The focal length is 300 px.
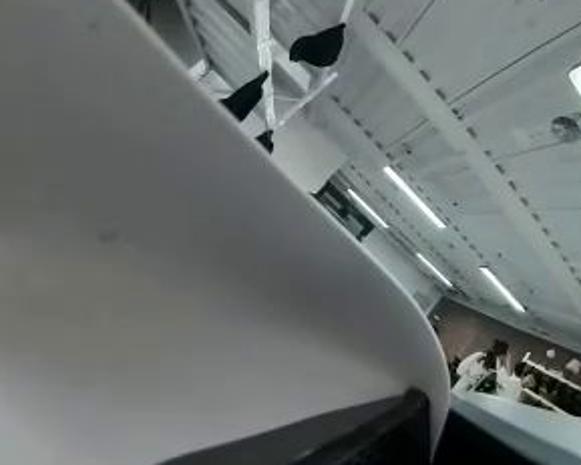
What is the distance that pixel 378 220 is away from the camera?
377.7cm

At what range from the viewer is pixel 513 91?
1.595m

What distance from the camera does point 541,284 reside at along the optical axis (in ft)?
8.886

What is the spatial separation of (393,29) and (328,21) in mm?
1385

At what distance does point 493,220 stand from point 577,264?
3.515 ft

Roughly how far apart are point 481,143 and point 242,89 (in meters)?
2.197

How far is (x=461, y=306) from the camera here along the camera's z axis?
145.53 inches

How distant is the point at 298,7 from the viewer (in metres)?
1.345

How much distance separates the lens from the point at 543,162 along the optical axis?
1762mm

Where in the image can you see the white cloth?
[79, 222]

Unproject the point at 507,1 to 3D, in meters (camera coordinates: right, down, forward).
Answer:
(1.095, -1.388, 1.183)

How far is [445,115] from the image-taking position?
7.603ft

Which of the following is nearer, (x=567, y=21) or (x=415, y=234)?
(x=567, y=21)

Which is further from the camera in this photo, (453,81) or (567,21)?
(453,81)

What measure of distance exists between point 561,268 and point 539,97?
201.0 cm

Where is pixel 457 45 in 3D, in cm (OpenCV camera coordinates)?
(108.4, -139.7, 176.1)

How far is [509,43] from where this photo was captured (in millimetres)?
1373

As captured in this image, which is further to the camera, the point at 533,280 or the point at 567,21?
the point at 533,280
